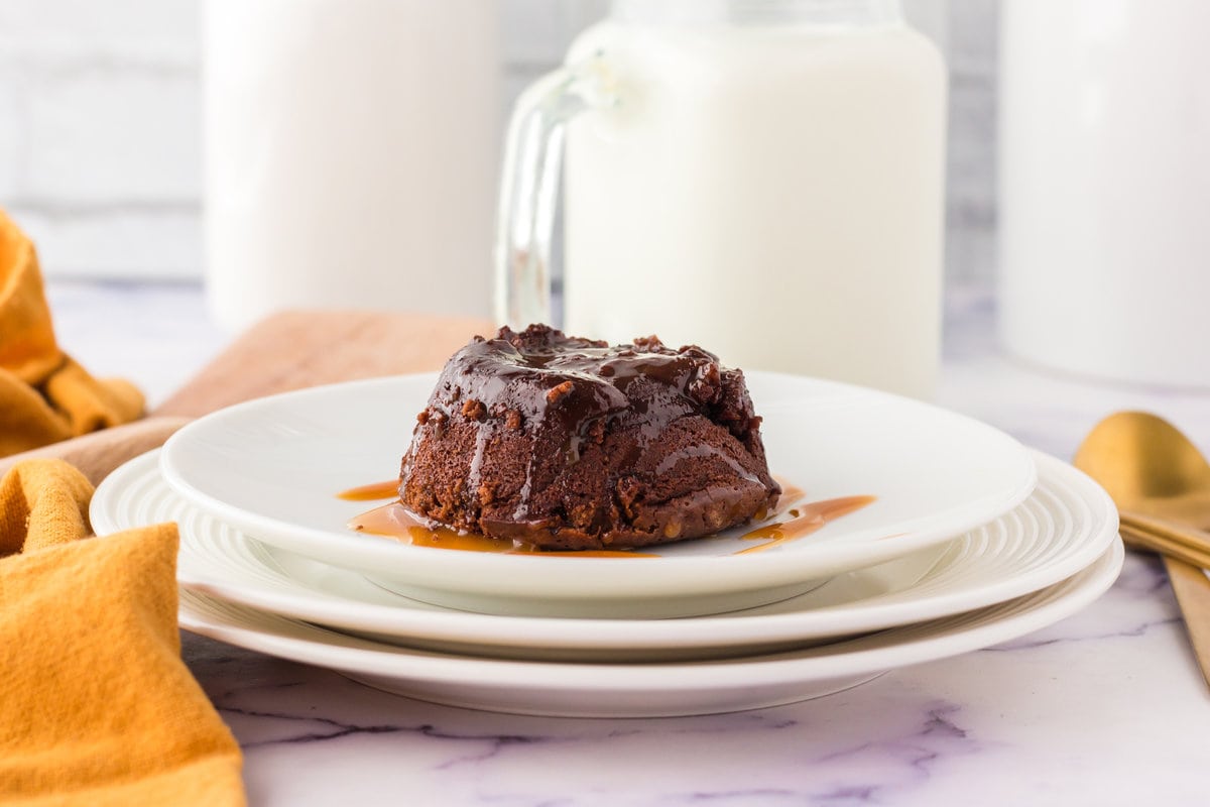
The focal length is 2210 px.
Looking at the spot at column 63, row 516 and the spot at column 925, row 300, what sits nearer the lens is the spot at column 63, row 516.
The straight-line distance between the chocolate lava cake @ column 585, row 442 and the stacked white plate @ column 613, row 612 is 0.052 m.
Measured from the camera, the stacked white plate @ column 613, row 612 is 0.453 m away.
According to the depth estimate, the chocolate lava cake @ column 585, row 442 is 0.491 m from the camera.
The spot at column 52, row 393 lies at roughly 0.656 m from the camera.
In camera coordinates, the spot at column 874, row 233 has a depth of 0.685 m.
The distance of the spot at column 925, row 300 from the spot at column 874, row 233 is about 0.032 m.
